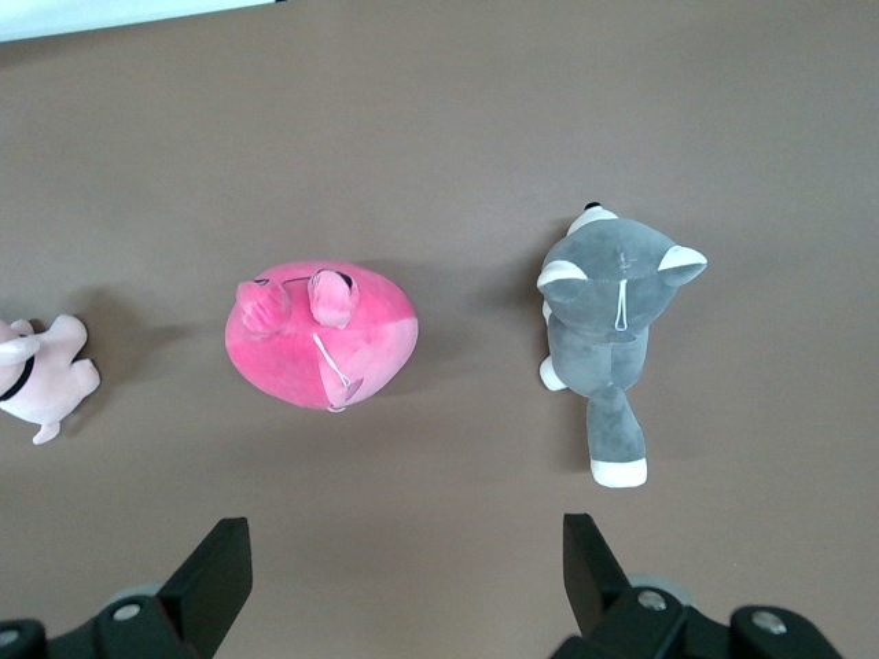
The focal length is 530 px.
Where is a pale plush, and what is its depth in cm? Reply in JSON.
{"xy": [41, 378], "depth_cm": 56.8}
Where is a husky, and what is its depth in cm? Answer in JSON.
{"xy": [611, 323], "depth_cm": 46.2}
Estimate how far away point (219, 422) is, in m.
0.634
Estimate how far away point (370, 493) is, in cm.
63.6
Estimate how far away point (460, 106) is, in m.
0.582
